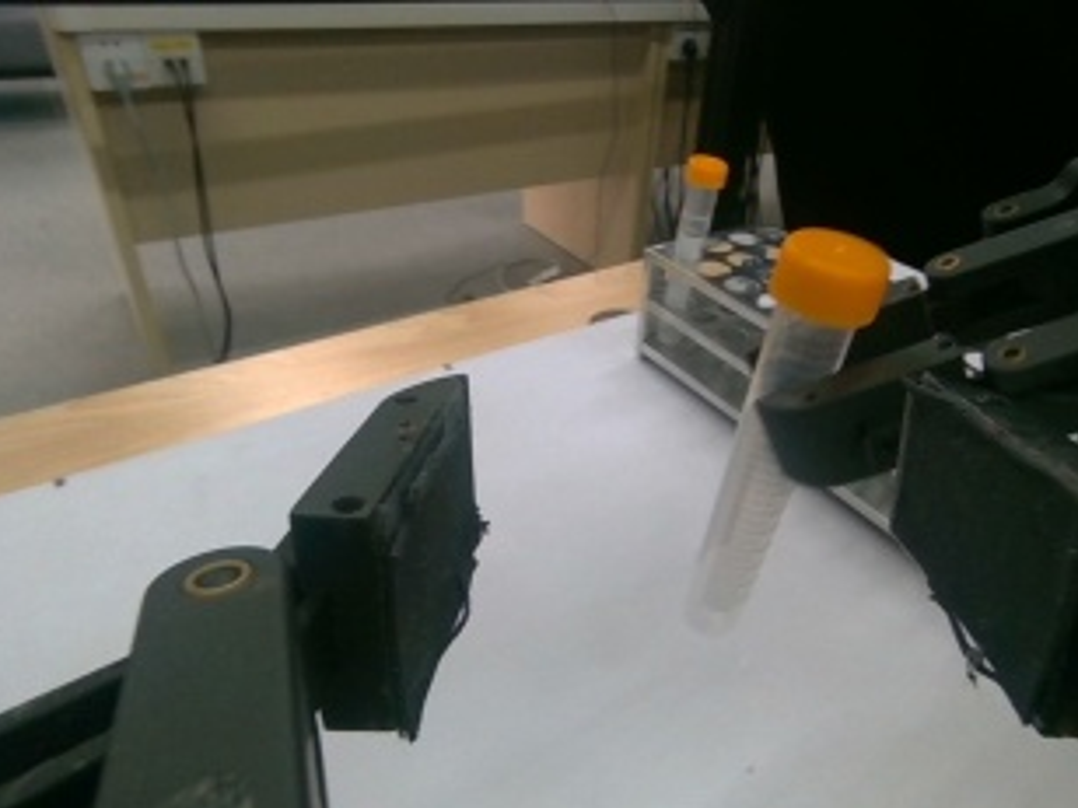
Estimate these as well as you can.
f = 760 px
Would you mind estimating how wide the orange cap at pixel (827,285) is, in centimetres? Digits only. 2.1
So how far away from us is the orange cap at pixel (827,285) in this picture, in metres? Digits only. 0.138
